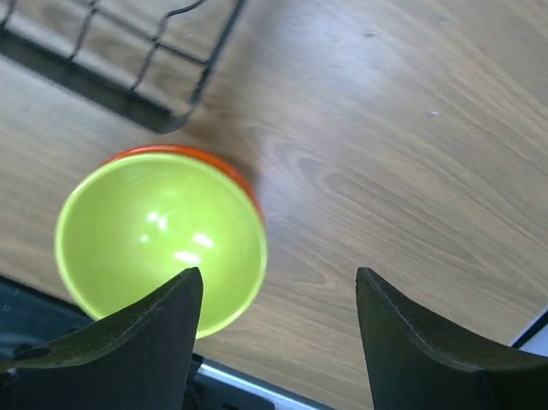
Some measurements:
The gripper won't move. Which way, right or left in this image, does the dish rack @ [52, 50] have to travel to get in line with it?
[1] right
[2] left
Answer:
1
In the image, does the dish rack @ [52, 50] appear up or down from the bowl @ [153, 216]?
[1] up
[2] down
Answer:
1
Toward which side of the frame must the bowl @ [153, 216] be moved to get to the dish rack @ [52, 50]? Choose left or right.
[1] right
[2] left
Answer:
2
